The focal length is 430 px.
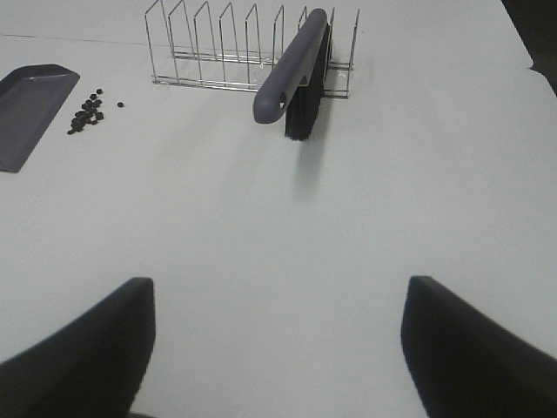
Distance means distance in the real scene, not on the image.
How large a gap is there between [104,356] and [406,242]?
0.400 metres

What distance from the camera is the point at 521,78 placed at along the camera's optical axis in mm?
677

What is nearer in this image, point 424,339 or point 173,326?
point 424,339

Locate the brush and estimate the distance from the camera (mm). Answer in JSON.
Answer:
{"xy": [296, 66], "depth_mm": 439}

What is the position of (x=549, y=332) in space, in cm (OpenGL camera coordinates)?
(23.6, -12.1, -38.4)

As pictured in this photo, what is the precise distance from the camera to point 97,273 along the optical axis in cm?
42.0

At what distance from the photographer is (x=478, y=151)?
55.3 centimetres

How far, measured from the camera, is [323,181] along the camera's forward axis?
513mm

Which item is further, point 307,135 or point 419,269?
point 307,135

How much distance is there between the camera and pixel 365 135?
1.891ft

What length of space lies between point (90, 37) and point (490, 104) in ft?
2.145

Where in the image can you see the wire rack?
[236,48]

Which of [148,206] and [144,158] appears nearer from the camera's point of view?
[148,206]

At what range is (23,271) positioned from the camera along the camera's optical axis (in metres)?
0.420

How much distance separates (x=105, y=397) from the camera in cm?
8.8

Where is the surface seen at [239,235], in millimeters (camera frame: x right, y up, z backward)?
(-41, -44, -455)

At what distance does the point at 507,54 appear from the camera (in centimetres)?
73.1

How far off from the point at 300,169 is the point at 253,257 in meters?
0.141

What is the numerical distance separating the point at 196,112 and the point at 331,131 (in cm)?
19.0
